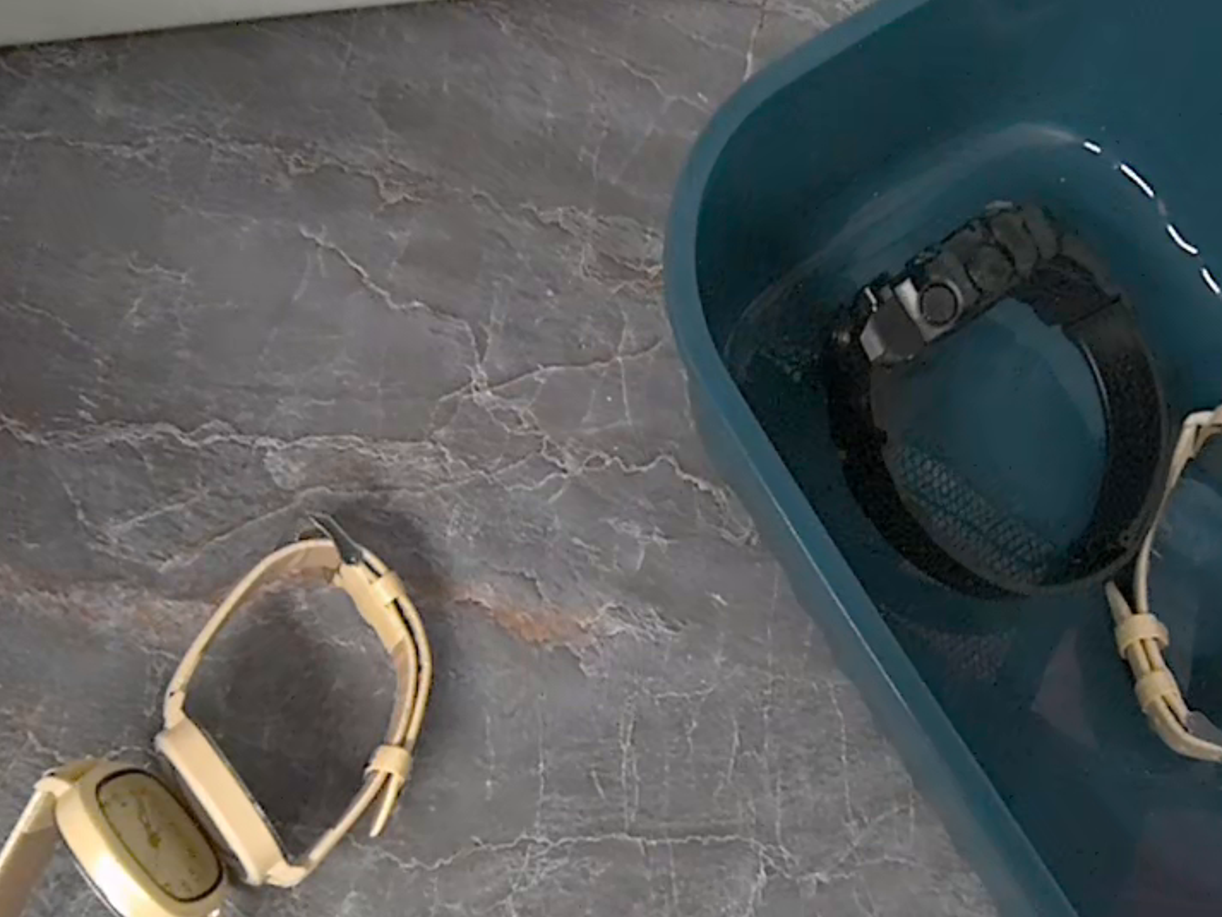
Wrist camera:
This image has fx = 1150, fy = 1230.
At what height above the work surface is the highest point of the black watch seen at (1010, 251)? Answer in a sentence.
It reaches 50 mm.
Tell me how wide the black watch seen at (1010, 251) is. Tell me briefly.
Maybe 79 mm.
